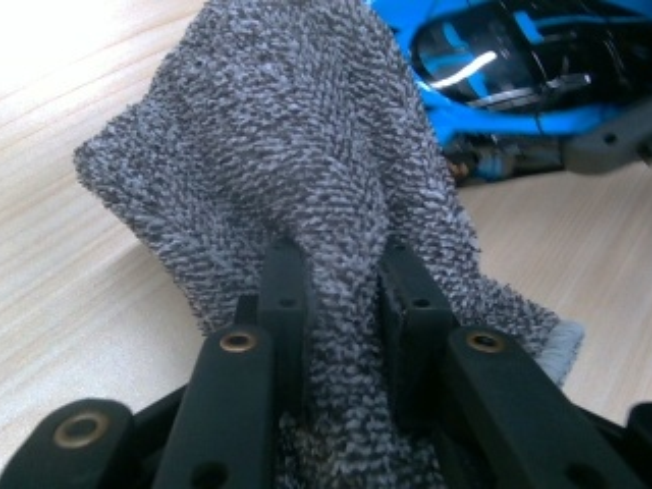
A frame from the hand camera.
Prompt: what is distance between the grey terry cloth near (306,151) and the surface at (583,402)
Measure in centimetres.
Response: 16.8 cm.

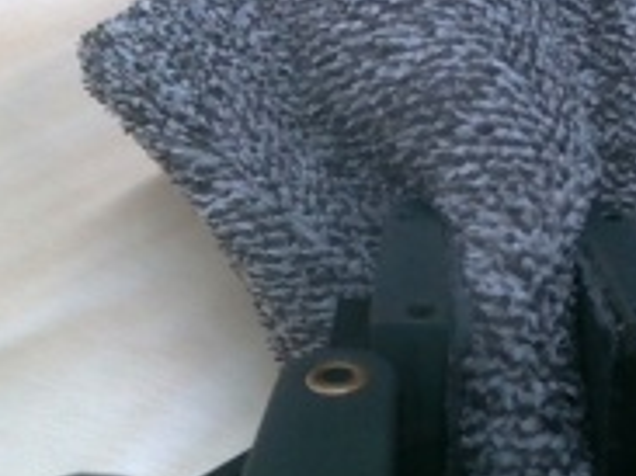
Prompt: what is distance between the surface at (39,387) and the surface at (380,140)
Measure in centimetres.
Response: 8.8 cm.

